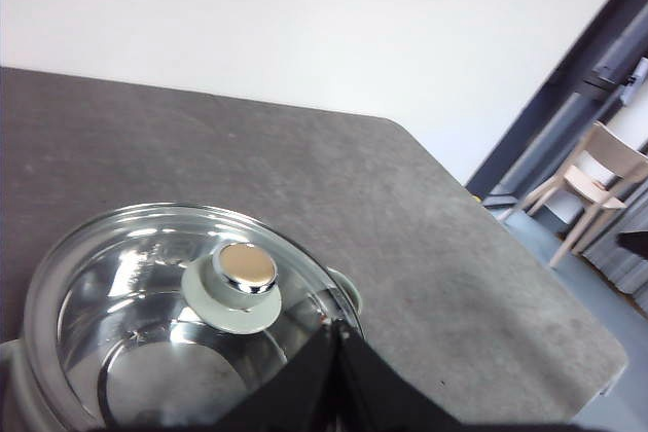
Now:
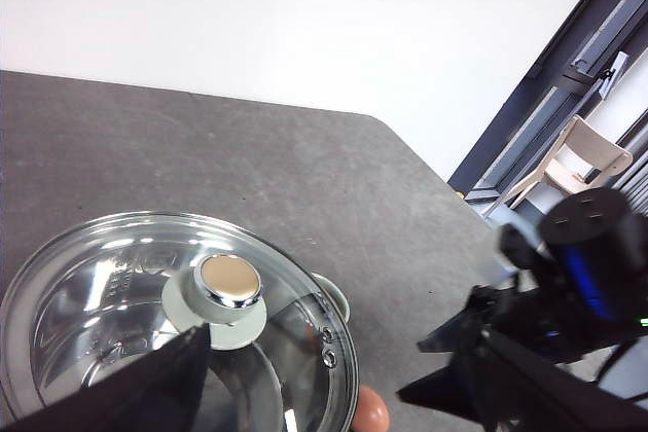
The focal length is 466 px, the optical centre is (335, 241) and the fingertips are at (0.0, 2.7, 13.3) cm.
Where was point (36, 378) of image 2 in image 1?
[61, 358]
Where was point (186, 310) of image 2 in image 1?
[205, 295]
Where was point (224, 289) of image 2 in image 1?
[242, 275]
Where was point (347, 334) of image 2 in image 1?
[359, 328]
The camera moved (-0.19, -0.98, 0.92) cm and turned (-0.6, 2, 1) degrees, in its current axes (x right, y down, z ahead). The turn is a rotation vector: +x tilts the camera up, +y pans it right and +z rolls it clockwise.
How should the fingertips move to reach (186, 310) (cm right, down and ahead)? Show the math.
Same point in image 1: (205, 295)
Lens distortion: small
Corrected for the turn = (205, 295) rotated by (0.6, -2, -1) degrees = (188, 293)
Disparity in y = 293 − 310 = -17 px
Pixels from centre = 293 − 241 = 52 px
Depth = (focal length × move down − pixels from centre × move ahead) / disparity = (466 × (-0.98) − 52 × 0.92) / (-17) = (-456.68 − 47.84) / (-17) = -504.52 / (-17) = 29.7 cm
Right of the camera = (x − centre x) × depth / focal length = (186 − 335) × 29.7 / 466 = -9.5 cm
Down from the camera = (y − centre y) × depth / focal length = (310 − 241) × 29.7 / 466 = 4.4 cm
Offset = (right, down, depth) − fingertips = (-9.5, 4.4, 29.7) − (0.0, 2.7, 13.3) = (-9.5, 1.7, 16.4) cm
If I closed now, would that point be between the fingertips? no
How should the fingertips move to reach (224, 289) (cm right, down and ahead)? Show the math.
Same point in image 1: (242, 275)
Lens distortion: small
Corrected for the turn = (242, 275) rotated by (0.6, -2, -1) degrees = (226, 272)
Disparity in y = 272 − 289 = -17 px
Pixels from centre = 272 − 241 = 31 px
Depth = (focal length × move down − pixels from centre × move ahead) / disparity = (466 × (-0.98) − 31 × 0.92) / (-17) = (-456.68 − 28.52) / (-17) = -485.2 / (-17) = 28.5 cm
Right of the camera = (x − centre x) × depth / focal length = (224 − 335) × 28.5 / 466 = -6.8 cm
Down from the camera = (y − centre y) × depth / focal length = (289 − 241) × 28.5 / 466 = 2.9 cm
Offset = (right, down, depth) − fingertips = (-6.8, 2.9, 28.5) − (0.0, 2.7, 13.3) = (-6.8, 0.2, 15.2) cm
If I closed now, would that point be between the fingertips? no
